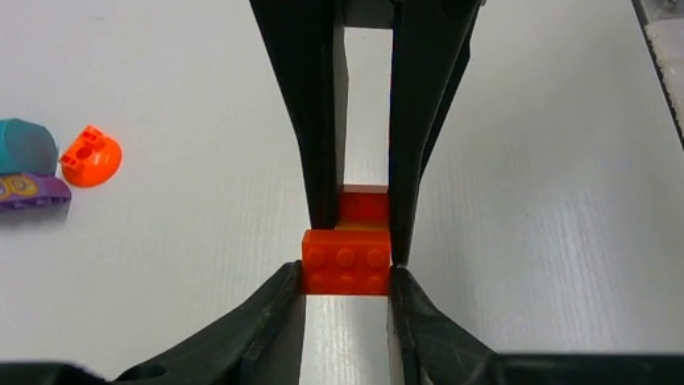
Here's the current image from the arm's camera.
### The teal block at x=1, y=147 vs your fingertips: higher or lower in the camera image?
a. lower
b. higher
b. higher

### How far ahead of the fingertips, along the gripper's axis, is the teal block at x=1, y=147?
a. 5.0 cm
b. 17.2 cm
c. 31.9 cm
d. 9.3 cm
b. 17.2 cm

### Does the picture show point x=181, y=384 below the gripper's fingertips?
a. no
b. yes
b. yes

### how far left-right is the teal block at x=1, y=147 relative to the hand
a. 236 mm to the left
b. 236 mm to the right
a. 236 mm to the left

